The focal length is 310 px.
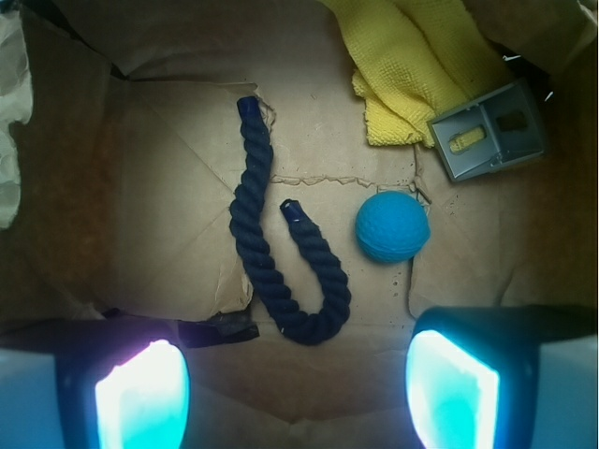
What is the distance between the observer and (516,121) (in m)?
0.156

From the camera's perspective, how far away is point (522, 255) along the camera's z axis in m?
0.176

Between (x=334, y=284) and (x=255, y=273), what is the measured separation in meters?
0.048

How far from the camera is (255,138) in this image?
19.7 cm

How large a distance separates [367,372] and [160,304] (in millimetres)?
141

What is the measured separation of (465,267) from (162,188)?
8.02 inches

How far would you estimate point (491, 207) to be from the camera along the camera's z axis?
0.610 feet

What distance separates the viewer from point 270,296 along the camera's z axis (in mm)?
187

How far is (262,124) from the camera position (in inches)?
7.92

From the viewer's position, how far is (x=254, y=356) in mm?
194

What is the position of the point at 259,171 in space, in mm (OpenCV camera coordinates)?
(-16, -36, 197)

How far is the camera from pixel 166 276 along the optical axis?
0.670ft

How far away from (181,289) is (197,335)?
1.25 inches

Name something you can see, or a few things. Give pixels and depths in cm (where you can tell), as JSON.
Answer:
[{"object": "blue rope", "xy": [255, 245]}, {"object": "ball", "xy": [392, 228], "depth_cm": 16.8}]

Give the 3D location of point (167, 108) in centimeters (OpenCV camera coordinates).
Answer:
(-8.2, -8.5, 21.3)
